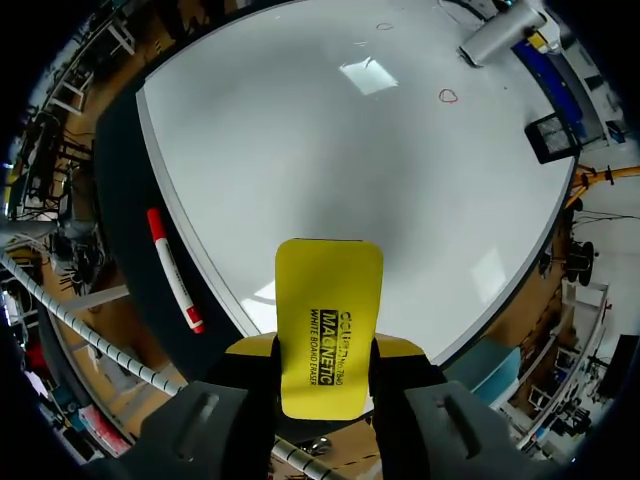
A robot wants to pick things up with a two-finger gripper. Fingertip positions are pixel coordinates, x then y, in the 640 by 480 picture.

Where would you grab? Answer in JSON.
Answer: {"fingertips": [[157, 277], [189, 258]]}

